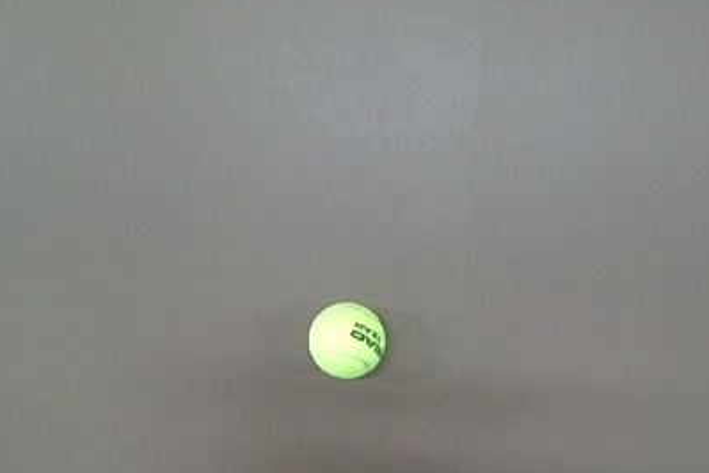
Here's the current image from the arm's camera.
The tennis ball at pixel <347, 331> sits 57 cm from the camera.
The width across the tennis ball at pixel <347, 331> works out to 6 cm.
